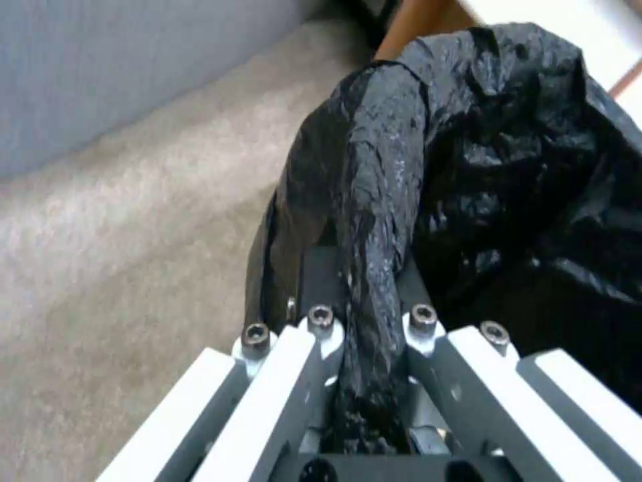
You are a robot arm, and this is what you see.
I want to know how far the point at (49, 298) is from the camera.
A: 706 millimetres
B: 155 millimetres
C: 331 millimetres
C
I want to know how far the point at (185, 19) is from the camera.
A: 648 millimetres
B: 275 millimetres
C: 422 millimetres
C
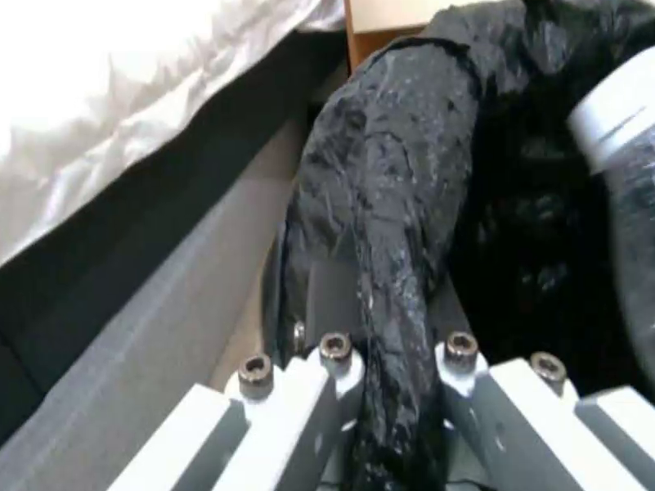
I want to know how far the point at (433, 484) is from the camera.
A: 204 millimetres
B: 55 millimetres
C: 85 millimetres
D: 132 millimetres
C
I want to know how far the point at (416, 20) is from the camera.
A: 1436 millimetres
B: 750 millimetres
B
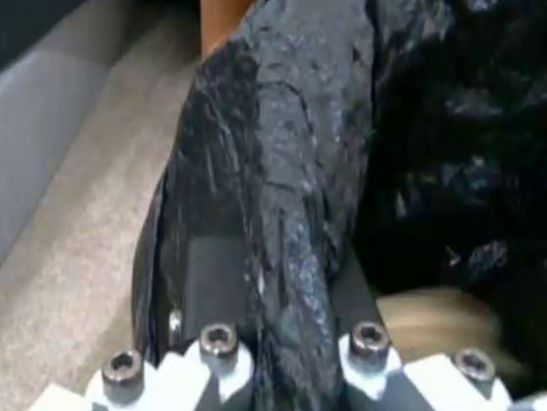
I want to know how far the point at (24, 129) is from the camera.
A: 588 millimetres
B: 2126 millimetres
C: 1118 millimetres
A
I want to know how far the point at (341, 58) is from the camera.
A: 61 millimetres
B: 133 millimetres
B
